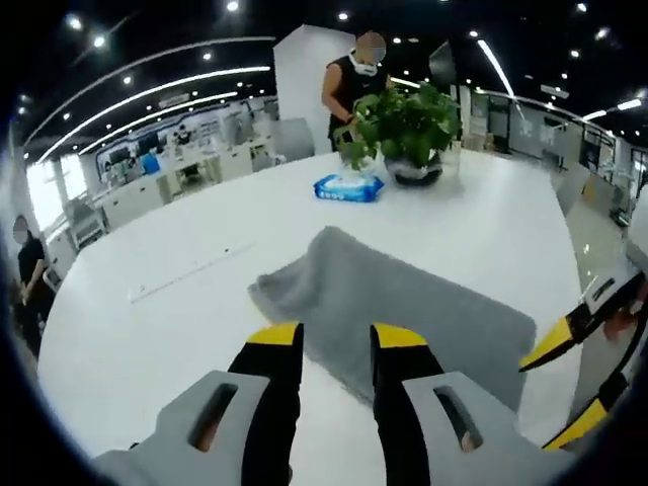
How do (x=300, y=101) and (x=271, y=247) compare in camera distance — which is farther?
(x=300, y=101)

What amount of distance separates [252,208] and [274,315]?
0.381 metres

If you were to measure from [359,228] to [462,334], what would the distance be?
0.902ft

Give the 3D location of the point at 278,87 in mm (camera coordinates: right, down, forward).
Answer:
(-1011, -2780, 3252)

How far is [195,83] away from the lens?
3501mm

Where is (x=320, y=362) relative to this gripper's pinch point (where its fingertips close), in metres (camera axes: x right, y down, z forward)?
(-0.010, 0.076, 0.061)

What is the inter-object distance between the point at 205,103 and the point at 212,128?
2.478 ft

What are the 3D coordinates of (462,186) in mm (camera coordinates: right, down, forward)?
(427, -160, 603)

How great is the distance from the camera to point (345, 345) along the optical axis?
196 mm

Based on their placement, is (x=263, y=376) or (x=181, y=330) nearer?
(x=263, y=376)

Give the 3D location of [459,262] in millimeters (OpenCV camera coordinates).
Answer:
(202, 44, 299)

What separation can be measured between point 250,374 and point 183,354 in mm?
215

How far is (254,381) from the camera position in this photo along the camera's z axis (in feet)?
0.184

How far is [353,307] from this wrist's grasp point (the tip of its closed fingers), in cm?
11.4

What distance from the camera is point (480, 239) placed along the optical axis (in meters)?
0.346

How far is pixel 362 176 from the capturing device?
0.583 meters

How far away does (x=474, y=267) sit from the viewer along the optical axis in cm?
28.3

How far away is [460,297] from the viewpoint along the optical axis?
22.8cm

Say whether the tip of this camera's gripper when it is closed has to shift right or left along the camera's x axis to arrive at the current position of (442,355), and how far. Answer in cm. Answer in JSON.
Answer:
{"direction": "right", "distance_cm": 11.1}

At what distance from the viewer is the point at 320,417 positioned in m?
0.136

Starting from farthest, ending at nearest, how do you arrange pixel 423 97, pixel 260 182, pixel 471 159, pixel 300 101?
pixel 300 101 > pixel 471 159 > pixel 260 182 > pixel 423 97

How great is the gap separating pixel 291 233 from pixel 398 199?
11.24 inches

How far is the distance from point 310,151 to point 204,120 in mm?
4138

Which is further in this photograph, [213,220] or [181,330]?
[213,220]

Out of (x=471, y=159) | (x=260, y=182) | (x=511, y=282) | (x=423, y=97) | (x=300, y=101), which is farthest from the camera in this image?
(x=300, y=101)

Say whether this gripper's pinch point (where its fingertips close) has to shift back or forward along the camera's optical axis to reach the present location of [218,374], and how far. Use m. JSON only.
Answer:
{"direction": "back", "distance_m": 0.068}

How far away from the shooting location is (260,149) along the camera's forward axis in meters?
2.629
